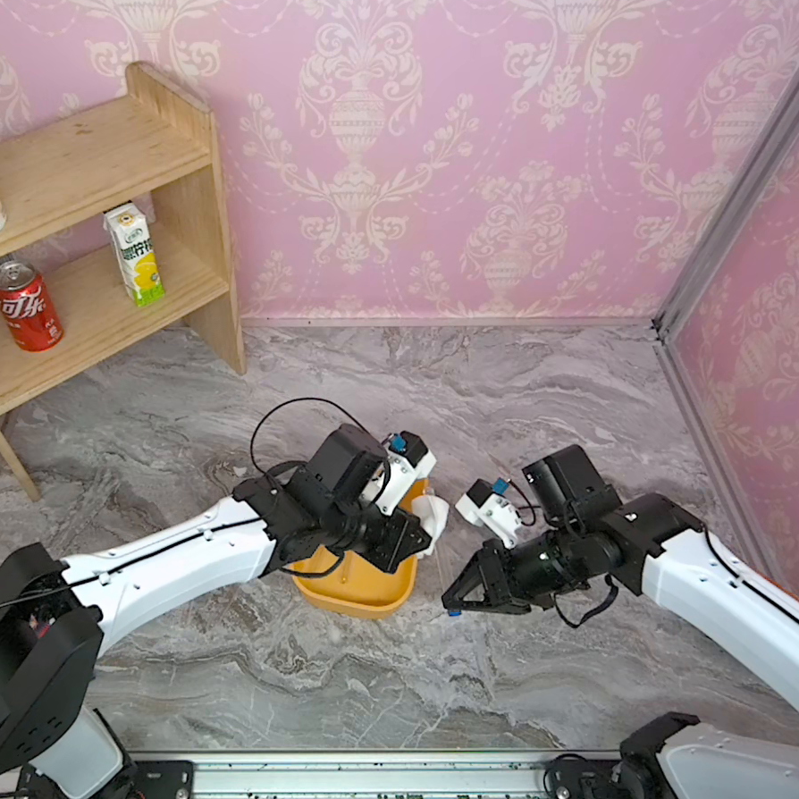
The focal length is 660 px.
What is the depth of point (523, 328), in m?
1.222
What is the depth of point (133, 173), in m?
0.797
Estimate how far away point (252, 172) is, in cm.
103.0
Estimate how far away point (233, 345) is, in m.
1.095
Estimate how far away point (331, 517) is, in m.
0.673
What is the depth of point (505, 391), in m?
1.137
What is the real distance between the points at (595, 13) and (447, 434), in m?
0.614
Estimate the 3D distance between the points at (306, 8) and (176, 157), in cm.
25.4
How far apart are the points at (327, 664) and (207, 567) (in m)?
0.395
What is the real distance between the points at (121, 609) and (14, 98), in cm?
78.9
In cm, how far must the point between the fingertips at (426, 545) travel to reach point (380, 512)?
11.2
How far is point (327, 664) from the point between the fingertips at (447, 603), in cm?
19.5
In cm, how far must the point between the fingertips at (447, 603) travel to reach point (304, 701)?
22.6
